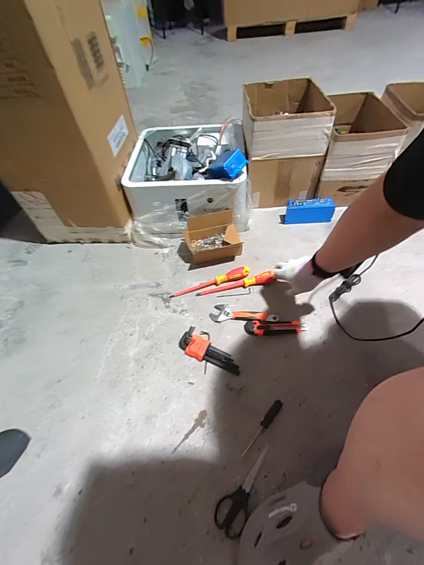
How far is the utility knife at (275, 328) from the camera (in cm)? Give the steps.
Edges: (243, 327), (306, 329)
Real size across the line of sight: about 16.9 cm
Size in pixels = sqrt((306 - 243)^2 + (329 - 327)^2) = 63 px
Focal length: about 260 px
Depth = focal length * real size / size in pixels = 260 * 16.9 / 63 = 69.7 cm
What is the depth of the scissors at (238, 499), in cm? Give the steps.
Edges: (265, 447), (235, 539)
Real size across the line of sight: about 18.9 cm
Size in pixels = sqrt((265 - 235)^2 + (539 - 447)^2) = 97 px
Depth = focal length * real size / size in pixels = 260 * 18.9 / 97 = 50.7 cm
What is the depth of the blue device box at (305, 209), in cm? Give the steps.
Edges: (281, 217), (333, 214)
Real size across the line of sight: about 18.5 cm
Size in pixels = sqrt((333 - 281)^2 + (217 - 214)^2) = 52 px
Depth = focal length * real size / size in pixels = 260 * 18.5 / 52 = 92.5 cm
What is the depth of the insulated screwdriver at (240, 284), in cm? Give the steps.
Edges: (197, 296), (274, 275)
Real size across the line of sight: about 24.2 cm
Size in pixels = sqrt((274 - 197)^2 + (296 - 275)^2) = 80 px
Depth = focal length * real size / size in pixels = 260 * 24.2 / 80 = 78.7 cm
